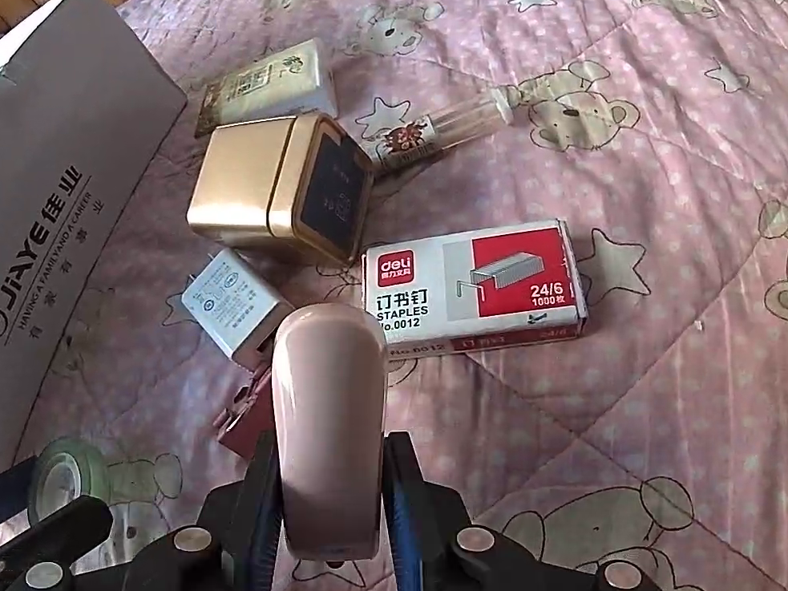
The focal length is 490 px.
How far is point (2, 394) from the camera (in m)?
0.225
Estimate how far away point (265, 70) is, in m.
0.245
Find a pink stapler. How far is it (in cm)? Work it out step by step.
Location: (329, 417)
Endpoints: (276, 433), (383, 433)
Span in the image = 383 - 276 = 107 px
True span ~ 2.2 cm
Distance from the camera = focal length * true span / span in the image = 490 * 2.2 / 107 = 10.1 cm
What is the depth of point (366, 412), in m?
0.099
